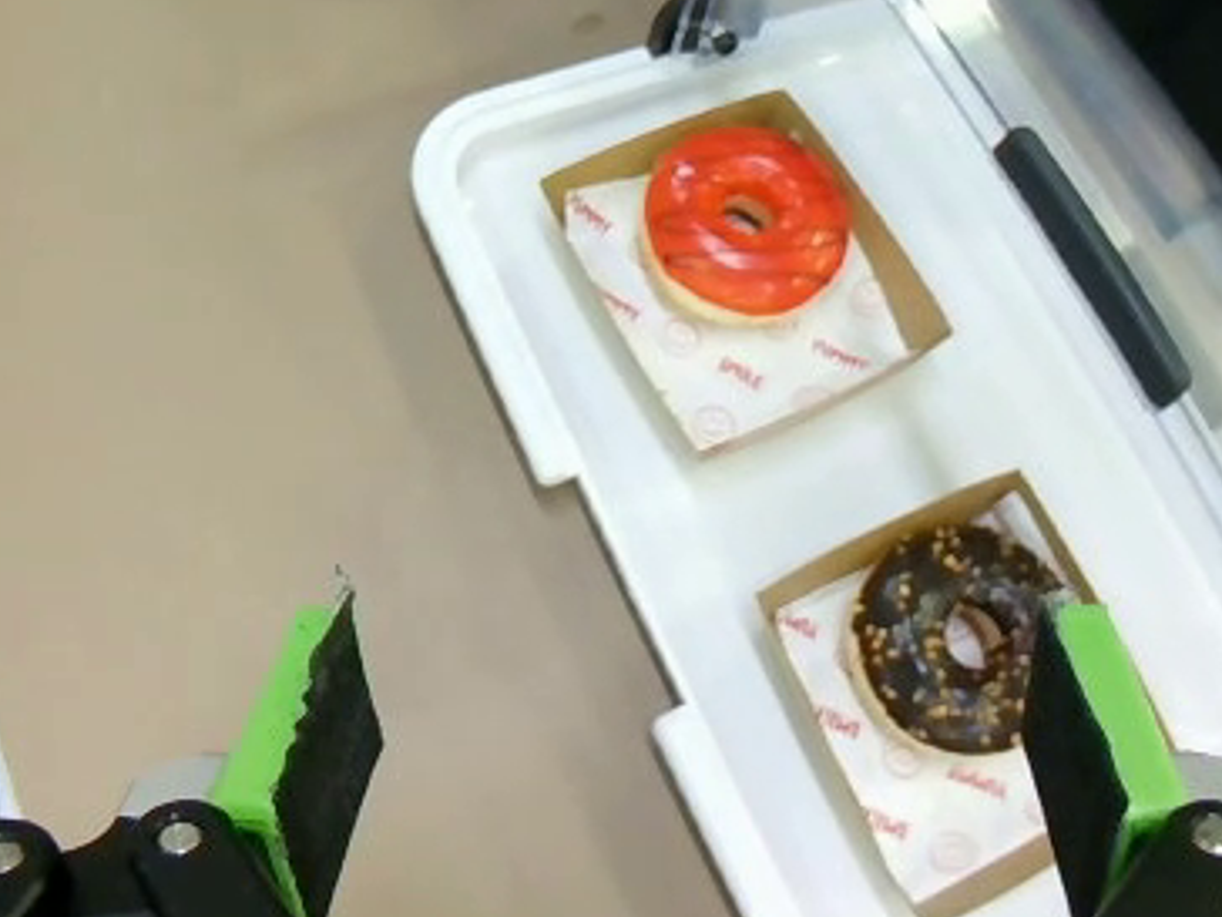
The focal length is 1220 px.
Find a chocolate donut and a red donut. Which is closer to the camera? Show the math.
Chocolate donut: at (975, 579), depth ≈ 45.5 cm
Red donut: at (743, 209), depth ≈ 52.2 cm
Depths: 45.5 < 52.2
Answer: chocolate donut
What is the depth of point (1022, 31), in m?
0.40
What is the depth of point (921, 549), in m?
0.46
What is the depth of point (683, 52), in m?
0.56
